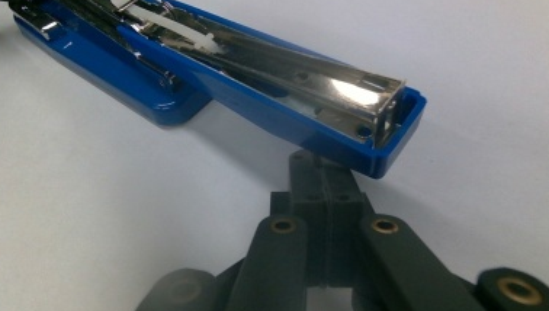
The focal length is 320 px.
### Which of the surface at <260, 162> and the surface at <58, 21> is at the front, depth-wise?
The nearer one is the surface at <260, 162>.

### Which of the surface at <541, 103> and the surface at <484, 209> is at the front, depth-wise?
The nearer one is the surface at <484, 209>.

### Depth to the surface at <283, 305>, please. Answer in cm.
The depth is 4.8 centimeters.

